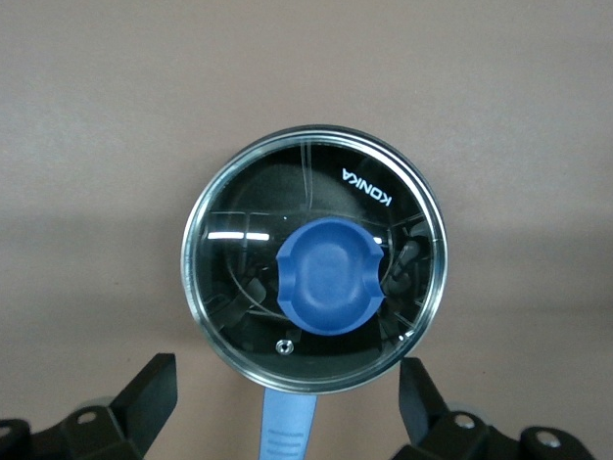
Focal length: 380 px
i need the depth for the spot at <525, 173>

33.6 centimeters from the camera.

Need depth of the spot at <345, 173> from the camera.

About 23.4 centimeters from the camera.

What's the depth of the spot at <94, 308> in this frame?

About 32.2 centimeters.

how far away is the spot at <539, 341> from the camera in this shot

It's 35.4 centimeters away.

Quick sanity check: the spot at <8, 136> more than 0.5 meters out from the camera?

No.

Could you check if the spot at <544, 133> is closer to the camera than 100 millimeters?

No.

